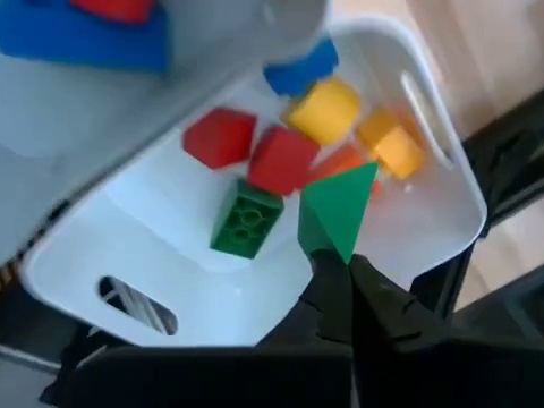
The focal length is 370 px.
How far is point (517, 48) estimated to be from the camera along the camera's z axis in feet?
0.678

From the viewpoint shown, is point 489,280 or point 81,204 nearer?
point 81,204

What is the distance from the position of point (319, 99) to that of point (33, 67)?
0.139 metres

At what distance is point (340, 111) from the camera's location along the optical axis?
0.186 meters

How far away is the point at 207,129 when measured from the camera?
209 millimetres

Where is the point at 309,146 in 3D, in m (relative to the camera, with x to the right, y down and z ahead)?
(0.022, -0.032, 0.203)

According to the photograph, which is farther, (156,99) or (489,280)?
(489,280)

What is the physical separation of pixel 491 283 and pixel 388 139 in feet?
0.821

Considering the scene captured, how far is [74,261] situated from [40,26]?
0.349 ft

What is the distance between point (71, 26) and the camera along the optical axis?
153 mm

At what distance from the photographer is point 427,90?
129 millimetres

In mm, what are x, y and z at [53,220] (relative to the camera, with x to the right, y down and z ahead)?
(-99, 8, 179)

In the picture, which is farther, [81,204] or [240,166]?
[240,166]

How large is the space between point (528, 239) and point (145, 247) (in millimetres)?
321

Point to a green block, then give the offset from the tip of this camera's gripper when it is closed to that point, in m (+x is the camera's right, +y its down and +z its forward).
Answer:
[340,210], offset (-0.003, -0.017, -0.001)

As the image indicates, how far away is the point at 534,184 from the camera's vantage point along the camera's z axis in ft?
0.806

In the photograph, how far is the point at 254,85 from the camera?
0.202m

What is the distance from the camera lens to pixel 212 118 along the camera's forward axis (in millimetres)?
205
